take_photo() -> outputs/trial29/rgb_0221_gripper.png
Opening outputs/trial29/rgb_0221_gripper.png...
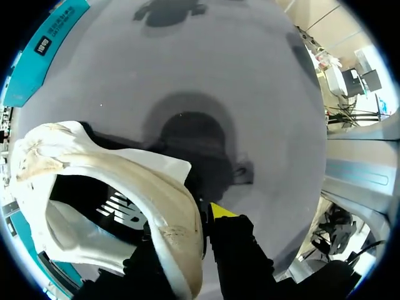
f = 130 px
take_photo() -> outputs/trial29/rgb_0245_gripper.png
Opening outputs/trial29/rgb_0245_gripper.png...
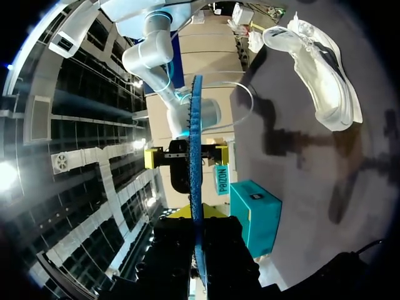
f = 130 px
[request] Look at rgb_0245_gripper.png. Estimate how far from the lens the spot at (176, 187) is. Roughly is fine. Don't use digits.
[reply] ten inches
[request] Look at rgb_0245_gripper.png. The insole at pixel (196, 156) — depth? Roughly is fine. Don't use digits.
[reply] three inches
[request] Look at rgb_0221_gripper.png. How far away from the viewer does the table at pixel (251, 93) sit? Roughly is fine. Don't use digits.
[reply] six inches
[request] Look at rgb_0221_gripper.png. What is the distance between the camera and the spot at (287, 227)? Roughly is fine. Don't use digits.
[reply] six inches
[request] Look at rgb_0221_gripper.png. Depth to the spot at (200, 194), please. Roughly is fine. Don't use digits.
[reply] six inches
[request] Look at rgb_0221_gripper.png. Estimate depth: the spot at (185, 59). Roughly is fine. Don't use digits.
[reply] five inches
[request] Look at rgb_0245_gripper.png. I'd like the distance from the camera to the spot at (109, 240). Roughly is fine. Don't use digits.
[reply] one hundred forty-five inches
